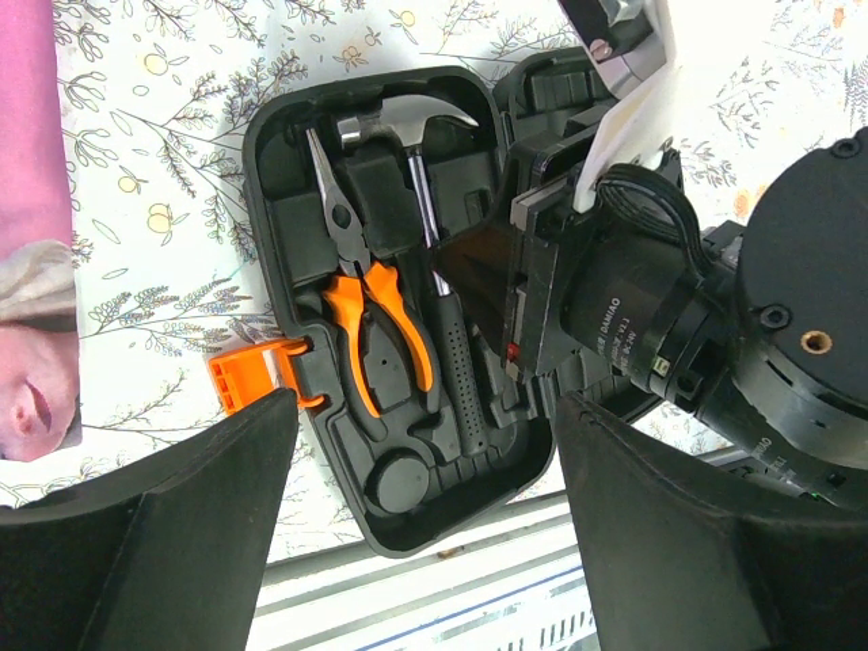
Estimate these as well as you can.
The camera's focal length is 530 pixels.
Does reaching the hammer mean moving the hand left or right? Use a full sentence. Relative to my fingers, the hammer is on my left.
from the fingertips, is the black tool case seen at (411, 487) under 300 millimeters away Yes
am i left of the pliers No
